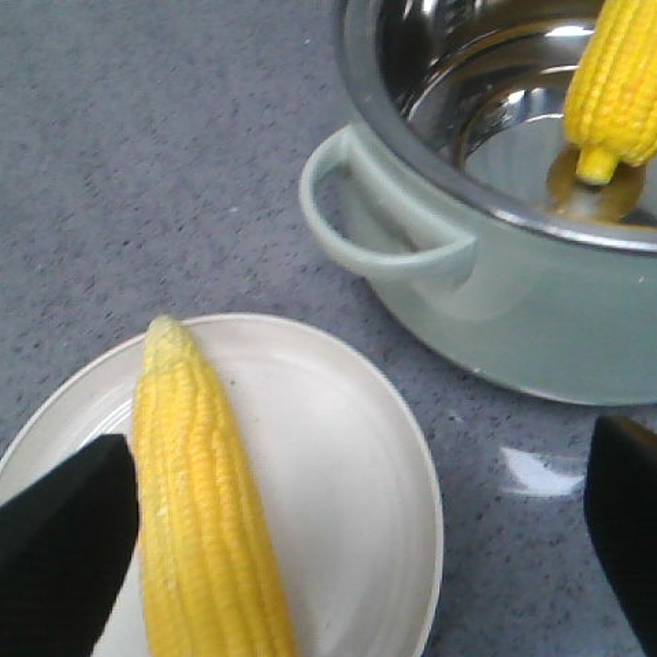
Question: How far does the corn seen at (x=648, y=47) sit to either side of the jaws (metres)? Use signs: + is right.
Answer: 0.127

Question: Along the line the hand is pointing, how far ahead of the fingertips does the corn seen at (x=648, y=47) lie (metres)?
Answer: 0.210

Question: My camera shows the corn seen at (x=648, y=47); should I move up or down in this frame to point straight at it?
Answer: up

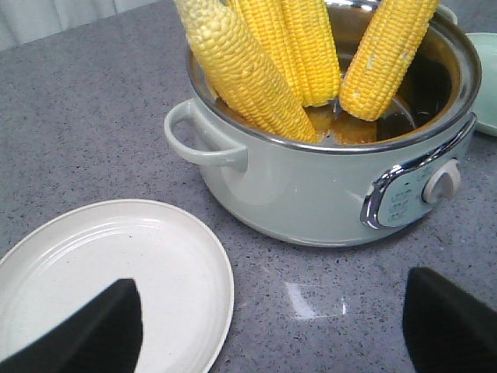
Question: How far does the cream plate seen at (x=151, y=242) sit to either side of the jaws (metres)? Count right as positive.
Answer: -0.104

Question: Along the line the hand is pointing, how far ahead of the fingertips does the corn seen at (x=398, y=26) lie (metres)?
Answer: 0.296

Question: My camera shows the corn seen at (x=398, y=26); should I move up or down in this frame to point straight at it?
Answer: up

